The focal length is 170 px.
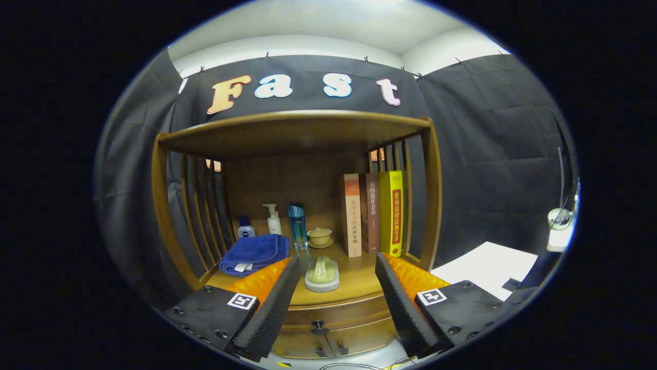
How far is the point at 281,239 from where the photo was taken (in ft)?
1.47

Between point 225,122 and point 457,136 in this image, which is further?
point 457,136

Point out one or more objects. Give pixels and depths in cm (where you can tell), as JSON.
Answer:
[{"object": "single dark knob", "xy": [319, 326]}, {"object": "wooden cabinet", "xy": [318, 182], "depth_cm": 59.1}, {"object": "saucer", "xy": [320, 245], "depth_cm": 52.7}]

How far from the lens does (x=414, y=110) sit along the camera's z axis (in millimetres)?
1052

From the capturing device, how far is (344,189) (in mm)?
445

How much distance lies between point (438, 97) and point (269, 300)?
160.8 cm

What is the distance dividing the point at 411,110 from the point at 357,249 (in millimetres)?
1212

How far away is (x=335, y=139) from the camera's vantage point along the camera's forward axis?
397 millimetres

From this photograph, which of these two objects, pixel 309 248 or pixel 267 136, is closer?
pixel 267 136

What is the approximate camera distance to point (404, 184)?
15.70 inches

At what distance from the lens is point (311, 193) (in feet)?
1.93

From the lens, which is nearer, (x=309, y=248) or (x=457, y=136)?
(x=309, y=248)

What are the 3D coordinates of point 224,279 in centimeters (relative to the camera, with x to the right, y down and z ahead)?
(-28.0, 26.0, 30.5)

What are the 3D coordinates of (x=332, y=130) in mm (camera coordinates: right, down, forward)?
(-1, -143, 323)

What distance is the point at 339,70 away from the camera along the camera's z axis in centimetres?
91.6

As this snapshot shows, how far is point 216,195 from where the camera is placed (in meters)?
0.46

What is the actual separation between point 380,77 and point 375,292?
1489 mm

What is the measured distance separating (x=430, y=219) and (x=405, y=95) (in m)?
1.25
